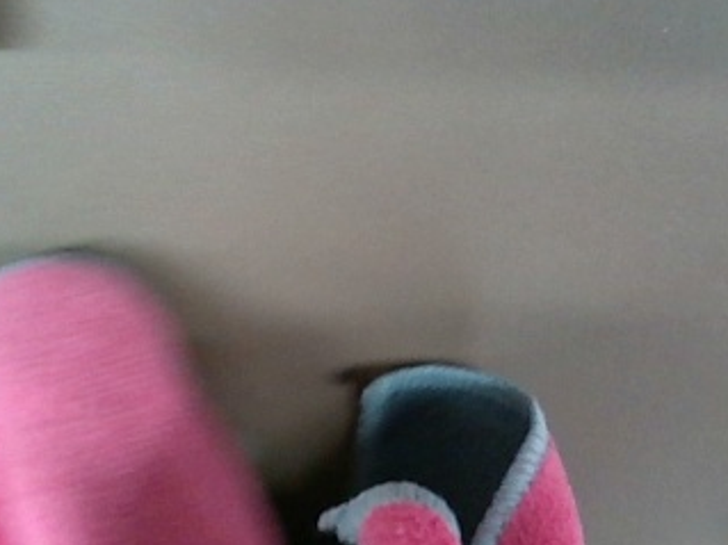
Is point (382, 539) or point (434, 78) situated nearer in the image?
point (382, 539)

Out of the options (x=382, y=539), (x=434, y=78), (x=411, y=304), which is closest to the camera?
(x=382, y=539)

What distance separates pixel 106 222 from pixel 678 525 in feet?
0.61

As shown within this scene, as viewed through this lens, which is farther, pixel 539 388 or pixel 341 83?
pixel 539 388

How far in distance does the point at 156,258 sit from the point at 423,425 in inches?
3.04

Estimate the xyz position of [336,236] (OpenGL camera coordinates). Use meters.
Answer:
(-0.006, 0.008, -0.216)

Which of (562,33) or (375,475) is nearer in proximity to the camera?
(562,33)

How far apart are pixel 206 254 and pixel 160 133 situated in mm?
30

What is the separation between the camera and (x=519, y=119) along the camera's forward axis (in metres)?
0.20

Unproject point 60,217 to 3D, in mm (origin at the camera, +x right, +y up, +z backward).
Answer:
(-68, 12, -212)

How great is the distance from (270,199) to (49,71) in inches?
2.06

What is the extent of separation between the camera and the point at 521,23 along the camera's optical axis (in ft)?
0.65

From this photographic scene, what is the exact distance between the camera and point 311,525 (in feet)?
0.83

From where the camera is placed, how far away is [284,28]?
0.20 metres

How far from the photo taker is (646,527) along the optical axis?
258mm

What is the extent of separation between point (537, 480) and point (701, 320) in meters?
0.08

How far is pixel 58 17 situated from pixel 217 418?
10.2 cm

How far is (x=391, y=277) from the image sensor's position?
221 millimetres

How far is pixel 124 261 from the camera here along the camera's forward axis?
217 mm

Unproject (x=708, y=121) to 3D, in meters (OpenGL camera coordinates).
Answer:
(0.083, 0.036, -0.206)

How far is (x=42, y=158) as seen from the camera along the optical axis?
0.678 feet

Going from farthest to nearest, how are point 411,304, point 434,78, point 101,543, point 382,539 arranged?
point 411,304
point 434,78
point 101,543
point 382,539

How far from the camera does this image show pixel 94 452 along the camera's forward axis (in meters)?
0.19
